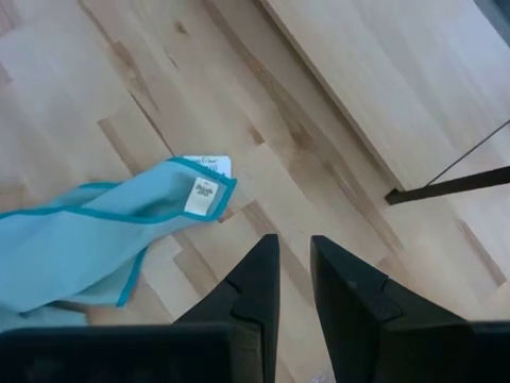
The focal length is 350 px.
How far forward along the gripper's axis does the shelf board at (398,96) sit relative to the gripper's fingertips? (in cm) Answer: 27.4 cm
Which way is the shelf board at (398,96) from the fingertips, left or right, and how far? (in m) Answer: 0.122 m right
